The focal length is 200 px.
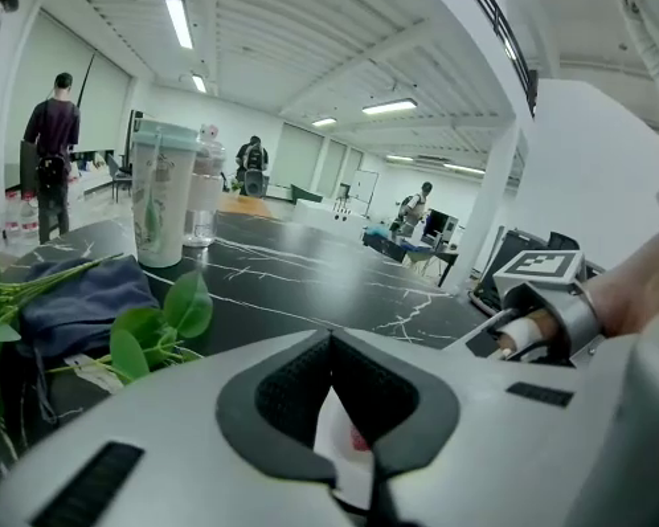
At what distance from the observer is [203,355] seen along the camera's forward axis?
0.542 feet

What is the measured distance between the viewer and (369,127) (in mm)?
4329

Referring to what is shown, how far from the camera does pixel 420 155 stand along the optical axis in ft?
16.010

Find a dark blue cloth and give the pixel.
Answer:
[84, 301]

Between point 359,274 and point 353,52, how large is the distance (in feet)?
10.080

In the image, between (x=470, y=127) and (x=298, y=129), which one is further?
(x=298, y=129)

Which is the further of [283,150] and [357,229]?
[283,150]

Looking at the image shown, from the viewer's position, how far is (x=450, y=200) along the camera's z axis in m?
5.149

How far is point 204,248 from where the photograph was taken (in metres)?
0.327

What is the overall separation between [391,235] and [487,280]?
171.7cm

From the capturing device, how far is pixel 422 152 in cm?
473.2

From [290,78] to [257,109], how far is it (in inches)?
96.34

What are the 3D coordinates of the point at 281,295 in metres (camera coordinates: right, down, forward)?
(-0.070, 0.048, 0.288)

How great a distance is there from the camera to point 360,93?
2952 mm

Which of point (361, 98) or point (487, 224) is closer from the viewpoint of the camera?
point (487, 224)

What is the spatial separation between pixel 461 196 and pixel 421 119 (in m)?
2.743

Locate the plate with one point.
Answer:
(335, 433)

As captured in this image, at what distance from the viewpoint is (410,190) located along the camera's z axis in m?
5.847

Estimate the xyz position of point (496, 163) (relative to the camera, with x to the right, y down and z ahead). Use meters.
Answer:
(2.158, -1.200, 1.909)
